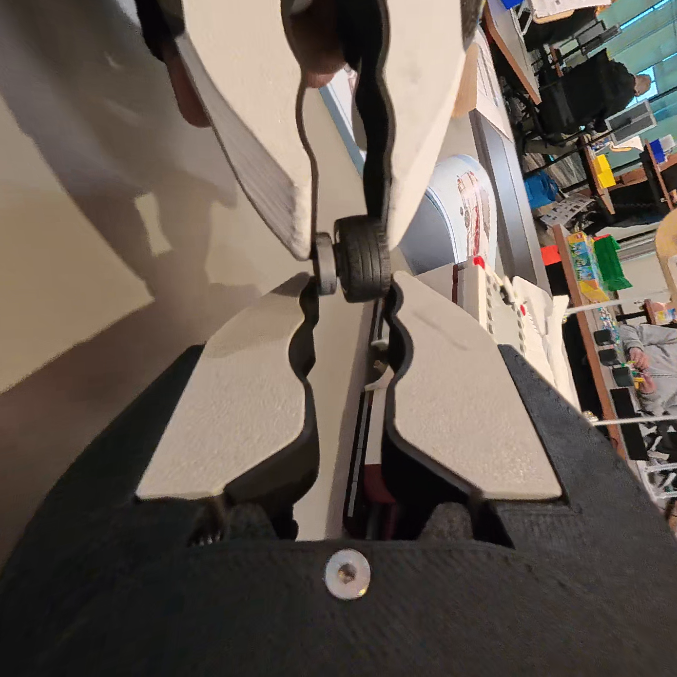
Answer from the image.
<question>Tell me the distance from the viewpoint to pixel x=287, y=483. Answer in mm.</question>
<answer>74 mm</answer>
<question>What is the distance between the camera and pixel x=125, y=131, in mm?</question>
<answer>160 mm</answer>
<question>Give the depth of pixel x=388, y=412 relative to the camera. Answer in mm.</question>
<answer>78 mm</answer>
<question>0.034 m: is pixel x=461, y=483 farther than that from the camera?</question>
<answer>yes</answer>
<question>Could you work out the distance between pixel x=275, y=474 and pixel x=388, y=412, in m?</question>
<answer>0.024 m</answer>
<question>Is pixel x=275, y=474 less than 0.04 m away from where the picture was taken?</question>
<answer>no</answer>
